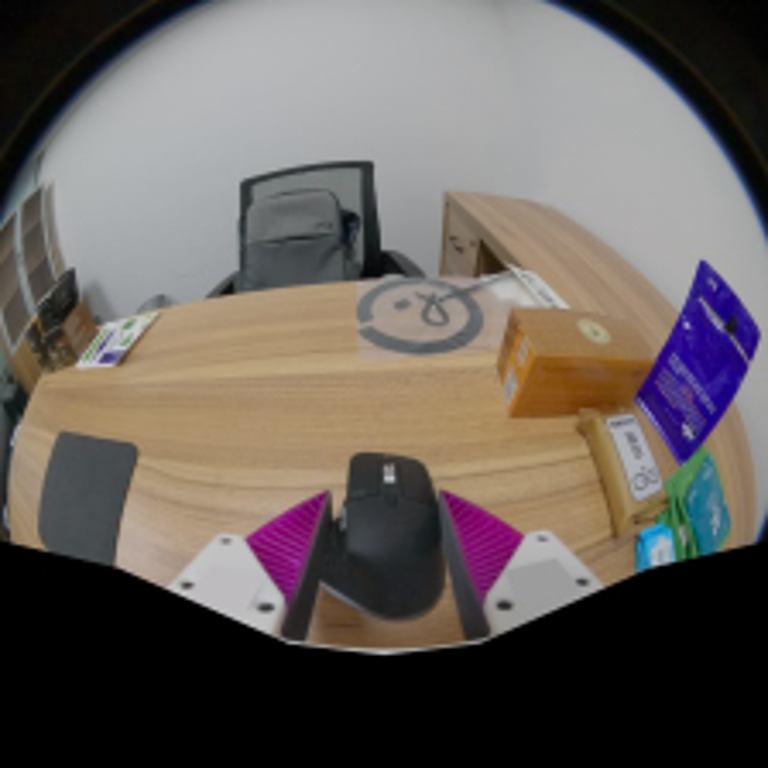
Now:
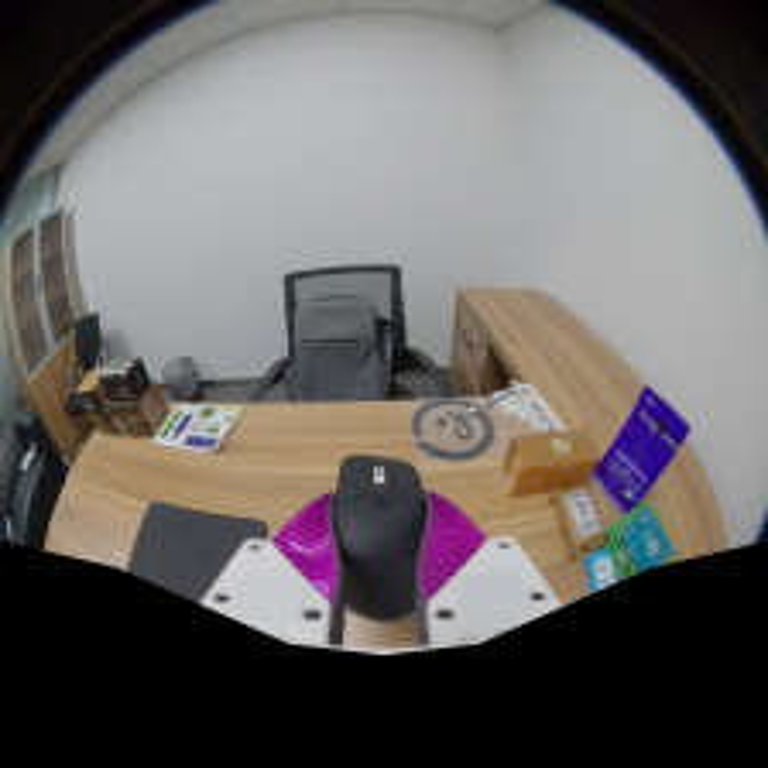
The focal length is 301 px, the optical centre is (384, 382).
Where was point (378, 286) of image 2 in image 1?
[346, 182]
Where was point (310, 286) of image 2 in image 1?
[268, 188]
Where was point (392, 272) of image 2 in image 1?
[363, 167]
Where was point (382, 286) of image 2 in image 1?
[350, 181]
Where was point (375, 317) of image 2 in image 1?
[339, 210]
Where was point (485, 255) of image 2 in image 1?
[479, 167]
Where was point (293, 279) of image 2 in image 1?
[250, 184]
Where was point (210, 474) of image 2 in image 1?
[107, 391]
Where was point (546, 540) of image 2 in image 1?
[576, 502]
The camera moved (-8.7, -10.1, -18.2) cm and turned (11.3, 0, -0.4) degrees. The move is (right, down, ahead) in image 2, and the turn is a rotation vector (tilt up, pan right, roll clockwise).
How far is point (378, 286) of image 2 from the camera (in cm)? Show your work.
Match in image 1: (346, 182)
Lens distortion: too large to triangulate
Estimated depth: about 103.2 cm
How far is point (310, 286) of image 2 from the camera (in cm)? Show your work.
Match in image 1: (268, 188)
Lens distortion: too large to triangulate
Estimated depth: about 101.2 cm
